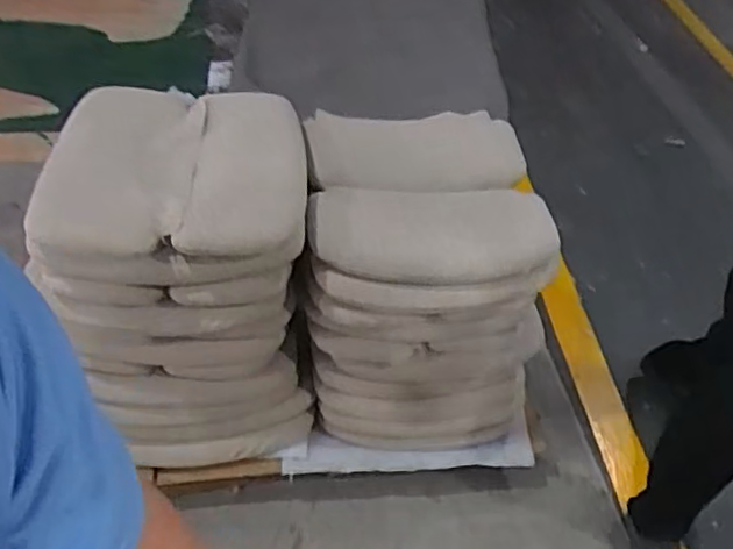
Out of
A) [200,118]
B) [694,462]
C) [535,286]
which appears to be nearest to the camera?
[535,286]

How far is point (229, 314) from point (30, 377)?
0.941m

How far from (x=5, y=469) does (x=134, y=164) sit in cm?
106.5

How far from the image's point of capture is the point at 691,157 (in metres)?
2.531

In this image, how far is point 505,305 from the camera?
129.3 centimetres

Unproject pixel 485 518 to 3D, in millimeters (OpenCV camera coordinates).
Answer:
(265, 541, 1568)

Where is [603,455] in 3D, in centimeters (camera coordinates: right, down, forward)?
(57.8, 44.2, 172.4)

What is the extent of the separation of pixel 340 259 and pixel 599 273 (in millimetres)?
1139

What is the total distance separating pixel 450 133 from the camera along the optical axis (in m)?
1.495

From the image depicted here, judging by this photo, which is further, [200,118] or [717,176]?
[717,176]

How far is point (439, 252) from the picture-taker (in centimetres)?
125.6

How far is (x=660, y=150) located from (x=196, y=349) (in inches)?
79.38

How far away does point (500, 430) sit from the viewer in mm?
1553

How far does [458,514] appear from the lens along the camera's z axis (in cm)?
157.1

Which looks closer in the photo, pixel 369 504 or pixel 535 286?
pixel 535 286

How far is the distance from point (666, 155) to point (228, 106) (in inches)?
70.74

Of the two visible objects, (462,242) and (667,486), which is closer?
(462,242)

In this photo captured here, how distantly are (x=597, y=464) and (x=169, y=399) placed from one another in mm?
997

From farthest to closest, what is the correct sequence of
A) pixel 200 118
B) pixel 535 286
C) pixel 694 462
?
1. pixel 694 462
2. pixel 200 118
3. pixel 535 286

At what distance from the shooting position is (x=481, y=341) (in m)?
1.383

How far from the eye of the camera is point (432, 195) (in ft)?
4.469

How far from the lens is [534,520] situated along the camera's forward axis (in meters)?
1.576

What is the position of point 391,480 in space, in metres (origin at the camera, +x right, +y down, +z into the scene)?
(0.058, 0.479, 1.637)
